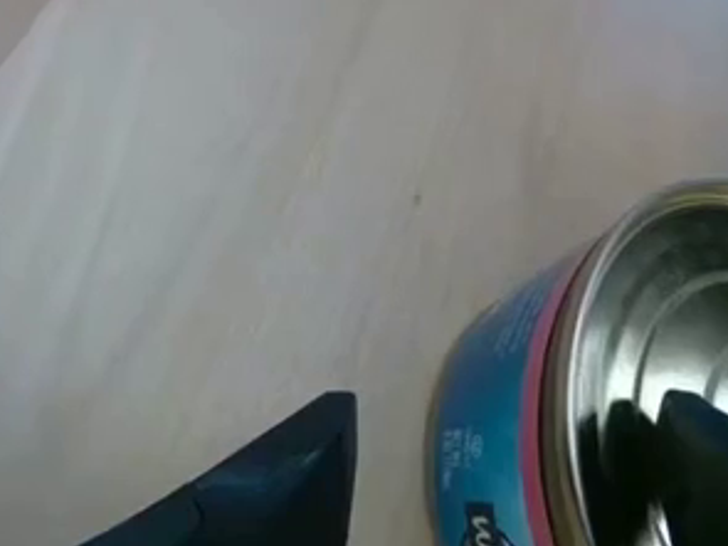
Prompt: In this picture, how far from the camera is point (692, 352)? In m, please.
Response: 0.104 m

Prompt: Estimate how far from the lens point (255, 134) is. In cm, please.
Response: 12.4 cm

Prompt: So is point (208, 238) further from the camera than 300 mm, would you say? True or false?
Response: false

